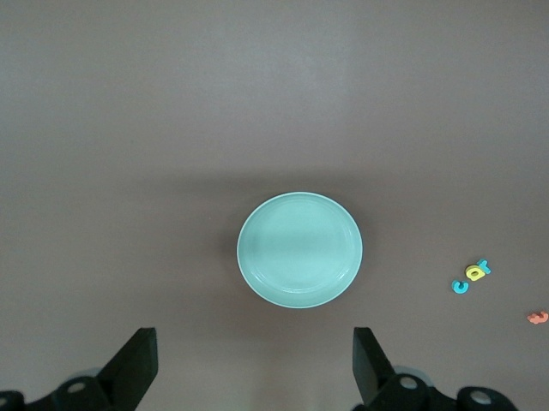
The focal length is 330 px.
will need to grip the green plate at x=300, y=241, how wide is it
I need it in millimeters. Roughly is fine. Just the number.
=> 196
Estimate the distance from the camera to the green plate at x=300, y=241. I need it in millimeters. Roughly is fine. Just the number.
=> 543
